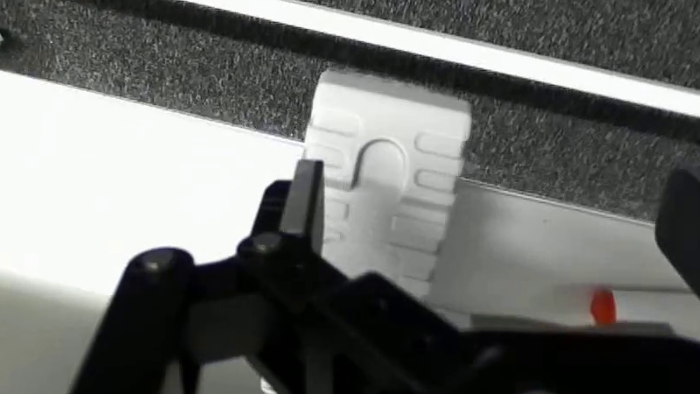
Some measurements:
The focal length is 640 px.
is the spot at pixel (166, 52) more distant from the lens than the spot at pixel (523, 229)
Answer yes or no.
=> Yes.
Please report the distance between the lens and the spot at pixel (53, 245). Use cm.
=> 32.1 centimeters.
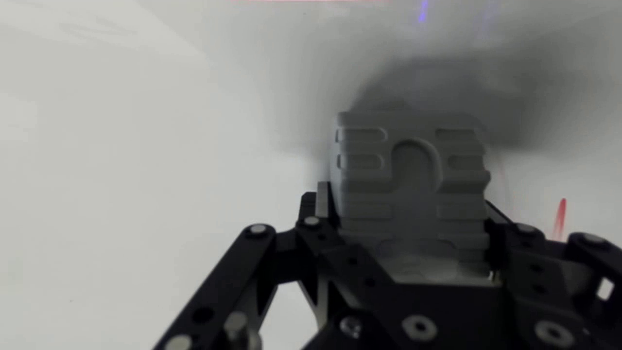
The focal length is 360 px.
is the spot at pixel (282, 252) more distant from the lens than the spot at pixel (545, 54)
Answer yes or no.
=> No.
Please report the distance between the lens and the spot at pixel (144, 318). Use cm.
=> 20.4 centimeters.
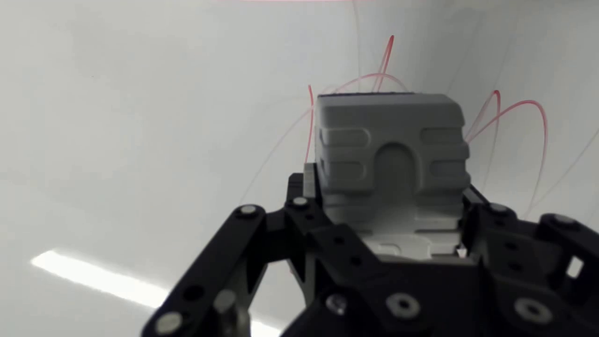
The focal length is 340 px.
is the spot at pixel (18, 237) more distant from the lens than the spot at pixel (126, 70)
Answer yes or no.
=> Yes.
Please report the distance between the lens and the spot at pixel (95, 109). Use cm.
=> 31.4 centimeters.
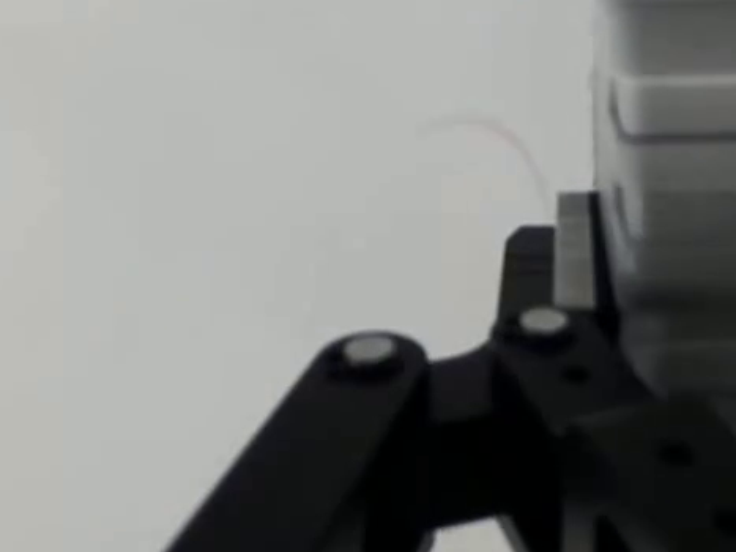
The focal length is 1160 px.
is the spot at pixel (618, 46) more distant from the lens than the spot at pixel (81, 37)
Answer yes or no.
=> No.
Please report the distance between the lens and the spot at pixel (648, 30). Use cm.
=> 12.9 centimeters.
